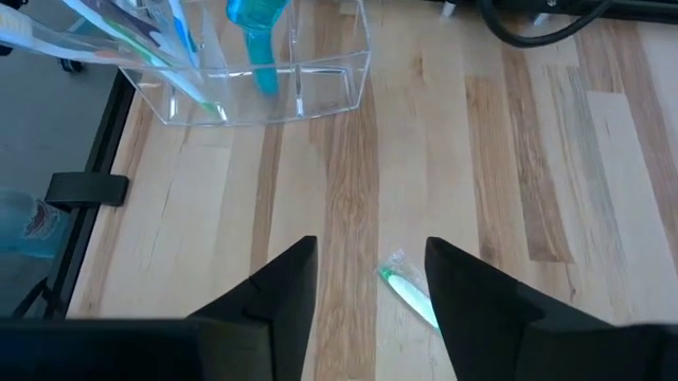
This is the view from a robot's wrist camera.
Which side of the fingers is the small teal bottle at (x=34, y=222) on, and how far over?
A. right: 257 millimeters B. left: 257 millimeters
B
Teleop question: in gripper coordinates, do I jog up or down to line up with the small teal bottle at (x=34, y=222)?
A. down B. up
A
